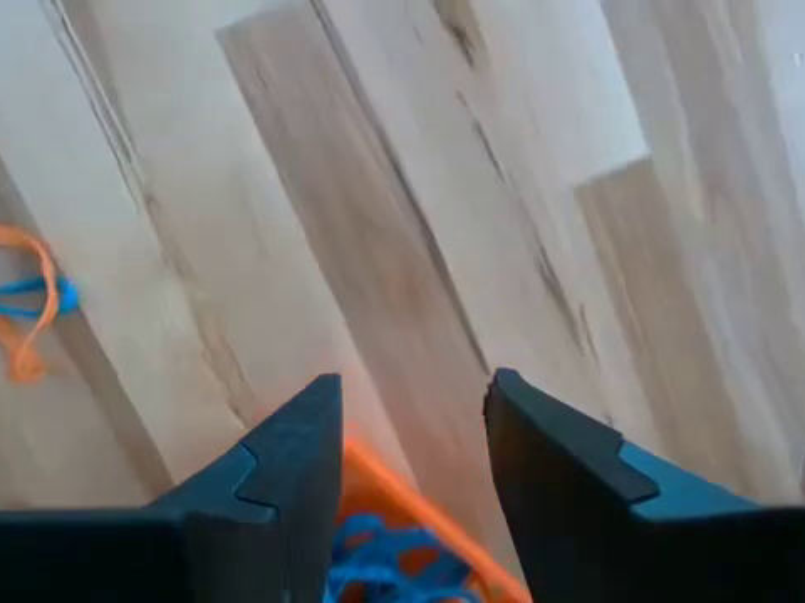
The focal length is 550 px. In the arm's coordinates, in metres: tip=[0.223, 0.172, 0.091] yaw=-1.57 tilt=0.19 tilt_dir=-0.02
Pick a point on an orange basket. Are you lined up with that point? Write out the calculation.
Orange basket: pixel (384, 493)
Spot straight below the gripper: (396, 306)
Error right in the image ≈ -0.004 m
Error up in the image ≈ -0.074 m
Image right, in the arm's axes = (cos(yaw), sin(yaw)) = (cos(-1.57), sin(-1.57)) = (0.001, -1.000)
Image up, in the arm's axes = (-sin(yaw), cos(yaw)) = (1.000, 0.001)
Move = error right × image right + error up × image up = -0.004 × (0.001, -1.000) + (-0.074) × (1.000, 0.001) = (-0.074, 0.004) m
Target = tip + move = (0.223, 0.172) + (-0.074, 0.004) = (0.149, 0.176) m
Distance to move = √((-0.074)² + 0.004²) = 0.074 m
Lined up (within 0.02 m)? 0.074 ≥ 0.02, so no
